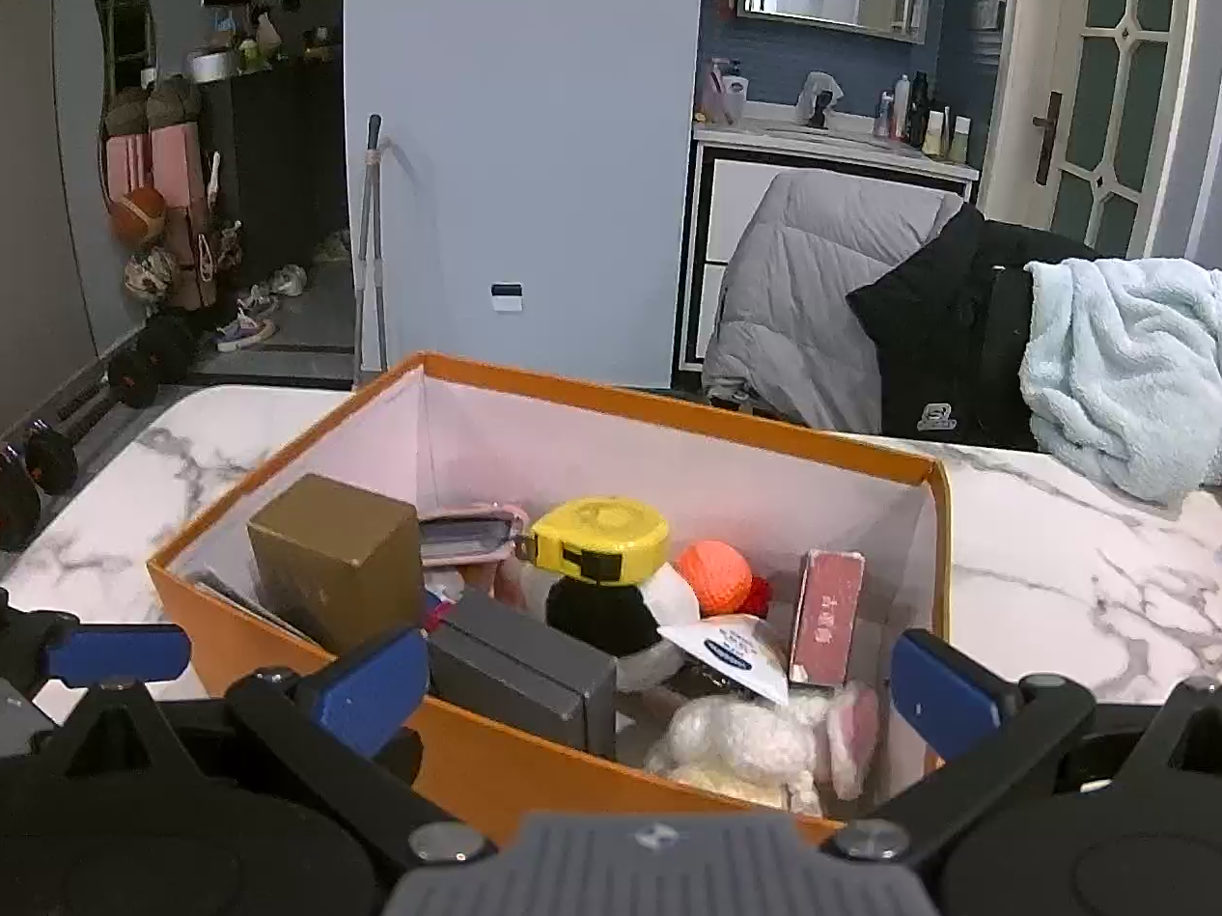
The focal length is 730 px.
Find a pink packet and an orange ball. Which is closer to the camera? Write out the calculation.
Pink packet: pixel (827, 617), depth ≈ 29.1 cm
Orange ball: pixel (713, 571), depth ≈ 36.6 cm
Depths: 29.1 < 36.6
Closer to the camera: pink packet
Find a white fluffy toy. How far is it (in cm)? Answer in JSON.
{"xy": [761, 741], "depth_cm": 24.0}
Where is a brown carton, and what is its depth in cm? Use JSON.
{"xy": [336, 558], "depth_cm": 24.2}
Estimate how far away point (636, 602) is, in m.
0.293
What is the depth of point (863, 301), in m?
0.841
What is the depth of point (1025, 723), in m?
0.075
